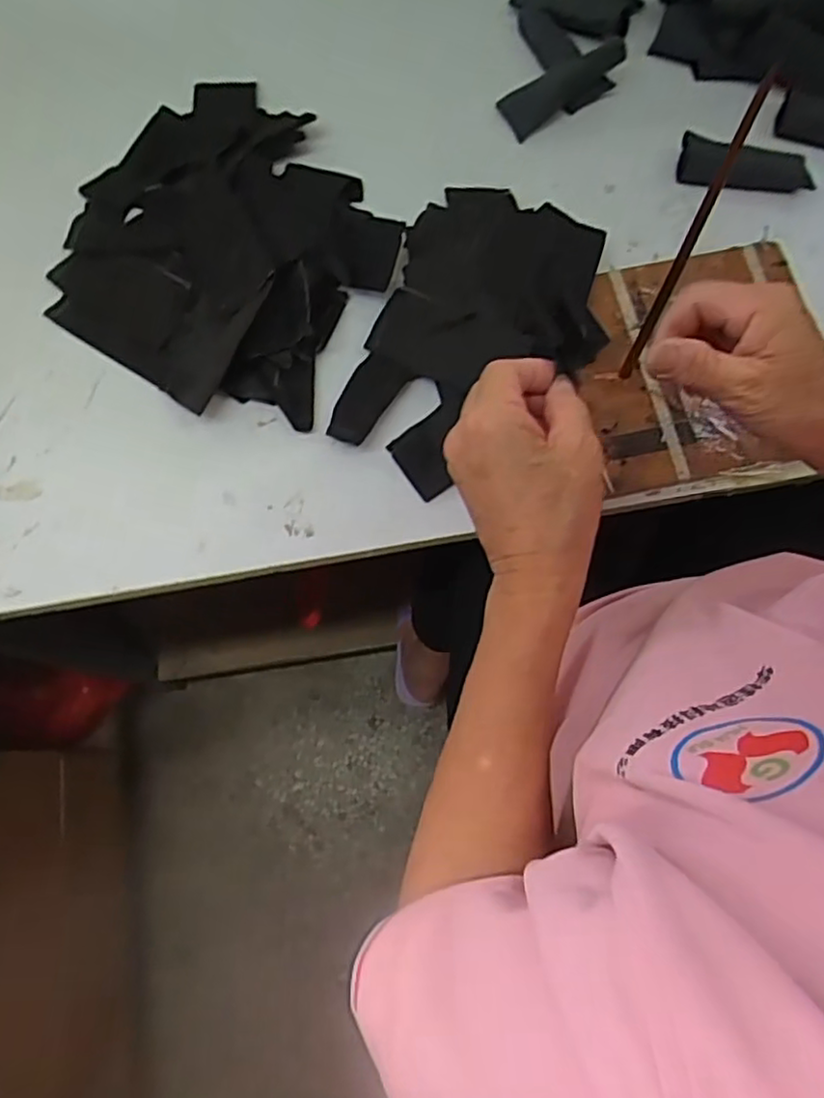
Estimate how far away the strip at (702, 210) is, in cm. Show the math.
Edges: (774, 69), (623, 378)
Real size ≈ 19.9 cm
Size in pixels = √((774 − 623)² + (378 − 69)²) = 344 px
Focal length ≈ 690 px
Depth = focal length × real size ÷ size in pixels = 690 × 19.9 ÷ 344 = 39.9 cm
